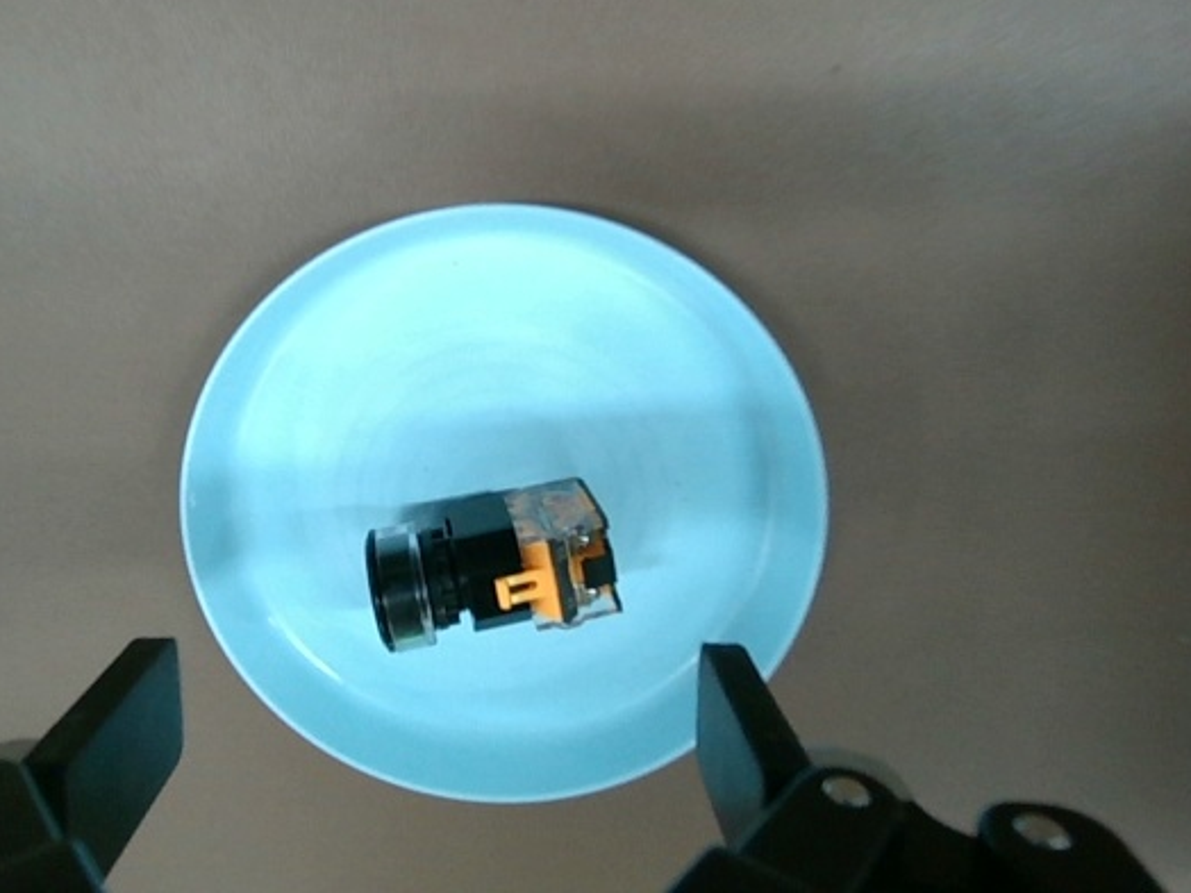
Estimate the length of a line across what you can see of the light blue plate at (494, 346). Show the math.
True size ~ 18.4 cm
Edges: (278, 712), (723, 290)
Size in the image = sqrt((723 - 278)**2 + (712 - 290)**2) = 613 px
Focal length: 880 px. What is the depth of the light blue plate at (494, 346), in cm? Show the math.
Depth = focal length * true size / size in the image = 880 * 18.4 / 613 = 26.4 cm
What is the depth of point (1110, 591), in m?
0.276
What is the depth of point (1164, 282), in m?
0.252
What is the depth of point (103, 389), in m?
0.267
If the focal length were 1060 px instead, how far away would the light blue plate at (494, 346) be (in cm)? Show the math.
Depth = focal length * true size / size in the image = 1060 * 18.4 / 613 = 31.8 cm
